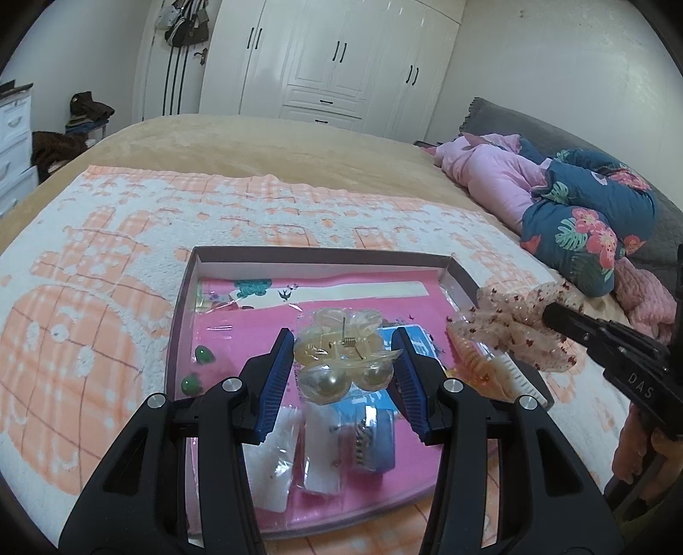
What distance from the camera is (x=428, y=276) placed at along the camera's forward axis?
32.2cm

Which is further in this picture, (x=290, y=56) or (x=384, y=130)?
(x=384, y=130)

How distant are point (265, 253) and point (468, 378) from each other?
0.225m

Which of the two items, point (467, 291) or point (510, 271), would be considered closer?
point (467, 291)

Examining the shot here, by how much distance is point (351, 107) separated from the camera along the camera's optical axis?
223.5 centimetres

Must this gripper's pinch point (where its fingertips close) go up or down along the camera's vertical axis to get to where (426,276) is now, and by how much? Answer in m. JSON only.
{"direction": "up", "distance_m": 0.030}

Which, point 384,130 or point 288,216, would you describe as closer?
point 288,216

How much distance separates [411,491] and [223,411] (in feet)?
0.500

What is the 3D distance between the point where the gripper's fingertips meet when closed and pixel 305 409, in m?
0.062

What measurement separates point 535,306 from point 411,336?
4.89 inches

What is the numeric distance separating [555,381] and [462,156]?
0.917 meters

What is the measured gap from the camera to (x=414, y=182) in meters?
0.772

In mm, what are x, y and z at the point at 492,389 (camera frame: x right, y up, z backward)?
(135, -105, -190)

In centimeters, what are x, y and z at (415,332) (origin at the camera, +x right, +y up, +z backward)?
(7.5, -6.1, -25.0)

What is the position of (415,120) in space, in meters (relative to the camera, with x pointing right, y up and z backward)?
(0.821, 1.661, -2.458)

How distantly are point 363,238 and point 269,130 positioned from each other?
33.06 inches

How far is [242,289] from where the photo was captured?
0.782 ft

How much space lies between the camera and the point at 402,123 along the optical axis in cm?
245.1

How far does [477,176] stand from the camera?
0.785 metres

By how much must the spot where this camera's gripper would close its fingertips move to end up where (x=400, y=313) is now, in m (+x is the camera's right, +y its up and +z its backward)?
(0.062, -0.009, -0.137)

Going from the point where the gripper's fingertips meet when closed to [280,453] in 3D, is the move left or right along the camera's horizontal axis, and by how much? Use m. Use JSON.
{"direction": "left", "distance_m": 0.034}

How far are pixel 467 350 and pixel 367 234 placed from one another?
0.215 metres

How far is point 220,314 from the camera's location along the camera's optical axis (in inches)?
8.24

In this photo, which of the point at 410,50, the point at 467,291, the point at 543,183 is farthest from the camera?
the point at 410,50

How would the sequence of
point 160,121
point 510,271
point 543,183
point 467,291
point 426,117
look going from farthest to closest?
point 426,117 → point 160,121 → point 543,183 → point 510,271 → point 467,291

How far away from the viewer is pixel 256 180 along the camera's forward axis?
435 millimetres

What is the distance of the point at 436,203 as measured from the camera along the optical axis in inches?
24.79
